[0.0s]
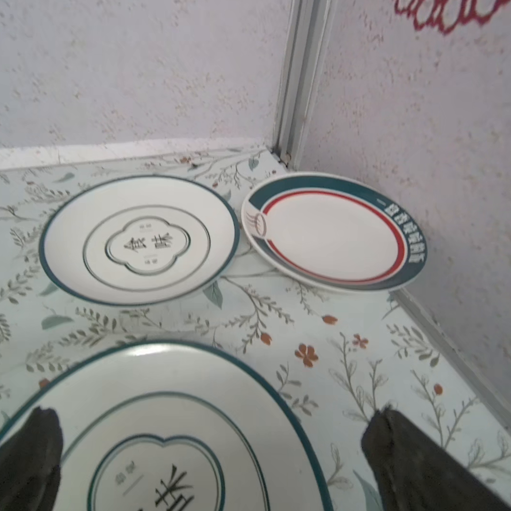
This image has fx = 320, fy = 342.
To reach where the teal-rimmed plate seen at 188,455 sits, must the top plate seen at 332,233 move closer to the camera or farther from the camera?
Closer.

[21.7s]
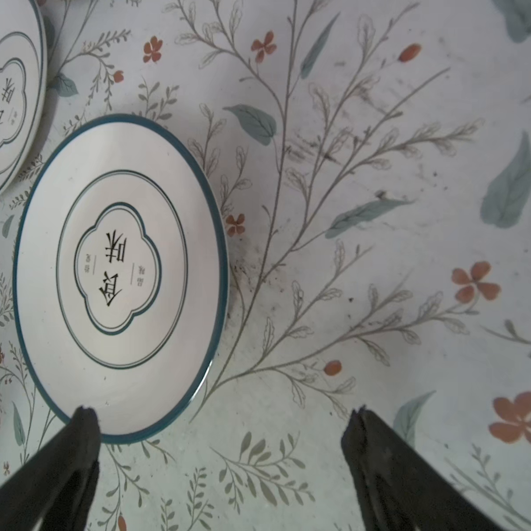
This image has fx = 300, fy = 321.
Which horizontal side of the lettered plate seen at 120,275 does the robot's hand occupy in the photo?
Right.

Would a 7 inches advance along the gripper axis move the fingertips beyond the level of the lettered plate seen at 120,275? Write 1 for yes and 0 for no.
1

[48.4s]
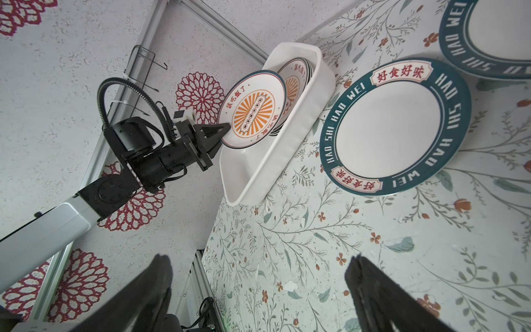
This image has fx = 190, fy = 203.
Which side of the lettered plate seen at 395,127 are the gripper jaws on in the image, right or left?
Left.

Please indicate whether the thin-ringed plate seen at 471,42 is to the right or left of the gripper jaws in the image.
Right.

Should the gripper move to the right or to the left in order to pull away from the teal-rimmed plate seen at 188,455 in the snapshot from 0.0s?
Right.

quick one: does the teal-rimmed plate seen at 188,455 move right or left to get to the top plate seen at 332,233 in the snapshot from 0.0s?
Right.

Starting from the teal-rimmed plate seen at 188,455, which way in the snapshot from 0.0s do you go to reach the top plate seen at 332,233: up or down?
Up.

